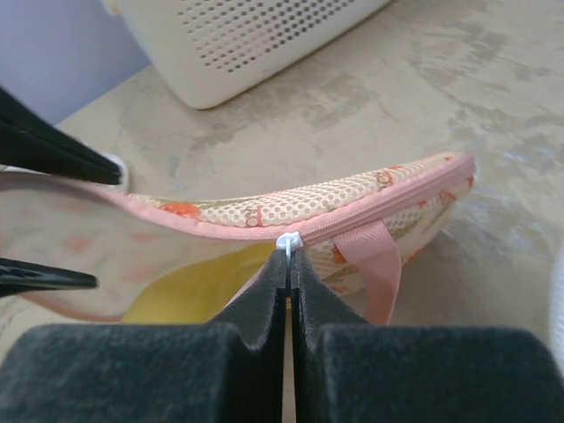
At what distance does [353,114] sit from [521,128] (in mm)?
156

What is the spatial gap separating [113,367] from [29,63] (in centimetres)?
71.8

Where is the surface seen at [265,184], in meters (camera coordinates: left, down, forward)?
(0.016, -0.027, 0.381)

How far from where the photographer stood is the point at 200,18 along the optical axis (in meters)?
0.404

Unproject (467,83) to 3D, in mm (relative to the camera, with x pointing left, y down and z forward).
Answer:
(-185, -127, 373)

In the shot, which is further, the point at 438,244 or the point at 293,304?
the point at 438,244

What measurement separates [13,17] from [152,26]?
306 mm

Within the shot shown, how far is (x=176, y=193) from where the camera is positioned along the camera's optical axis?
0.418 meters

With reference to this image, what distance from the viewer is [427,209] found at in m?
0.170

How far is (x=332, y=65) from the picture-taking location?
46.7 cm

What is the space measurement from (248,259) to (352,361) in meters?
0.129

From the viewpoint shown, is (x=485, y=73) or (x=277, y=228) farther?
(x=485, y=73)

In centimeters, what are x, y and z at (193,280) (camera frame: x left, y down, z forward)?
(4.1, 3.2, 17.6)

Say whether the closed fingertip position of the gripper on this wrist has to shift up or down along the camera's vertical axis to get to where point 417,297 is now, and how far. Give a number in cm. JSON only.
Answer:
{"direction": "down", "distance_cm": 4.2}

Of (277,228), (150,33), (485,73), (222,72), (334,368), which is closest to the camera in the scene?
(334,368)

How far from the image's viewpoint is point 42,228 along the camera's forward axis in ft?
0.622

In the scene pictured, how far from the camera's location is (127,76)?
0.667 meters

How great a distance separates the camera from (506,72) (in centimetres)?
36.4

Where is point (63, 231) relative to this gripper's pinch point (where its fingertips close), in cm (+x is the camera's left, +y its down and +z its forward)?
(11.0, -0.8, 4.0)

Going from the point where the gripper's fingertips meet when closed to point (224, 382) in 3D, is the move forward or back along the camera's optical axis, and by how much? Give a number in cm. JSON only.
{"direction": "back", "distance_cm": 11.6}

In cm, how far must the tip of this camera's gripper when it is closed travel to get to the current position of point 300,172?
23.3

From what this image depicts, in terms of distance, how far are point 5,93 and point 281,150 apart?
276mm

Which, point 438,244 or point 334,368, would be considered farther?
point 438,244

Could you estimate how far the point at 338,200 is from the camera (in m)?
0.151

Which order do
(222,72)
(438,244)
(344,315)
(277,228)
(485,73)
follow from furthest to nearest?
(222,72) → (485,73) → (438,244) → (277,228) → (344,315)

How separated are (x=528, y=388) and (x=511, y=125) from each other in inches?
14.01

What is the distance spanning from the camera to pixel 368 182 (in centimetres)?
16.0
